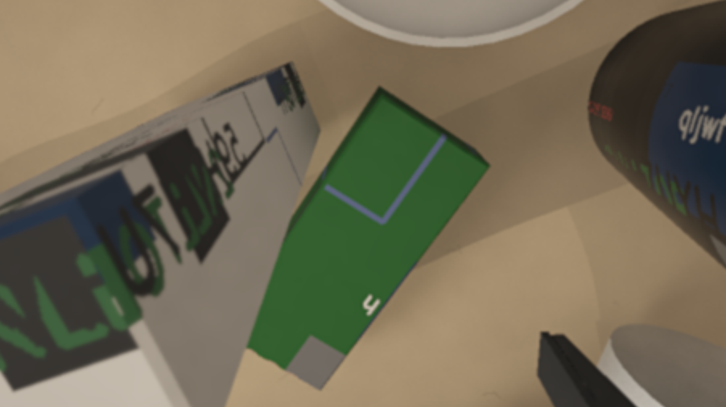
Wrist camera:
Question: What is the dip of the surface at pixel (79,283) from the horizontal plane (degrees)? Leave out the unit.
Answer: 0

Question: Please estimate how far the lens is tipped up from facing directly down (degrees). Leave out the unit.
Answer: 19

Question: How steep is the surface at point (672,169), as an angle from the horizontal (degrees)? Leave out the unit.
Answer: 85

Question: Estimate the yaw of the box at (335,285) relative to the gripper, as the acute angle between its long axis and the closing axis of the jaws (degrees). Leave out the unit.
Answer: 56

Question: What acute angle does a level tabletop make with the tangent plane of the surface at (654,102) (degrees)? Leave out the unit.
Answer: 84

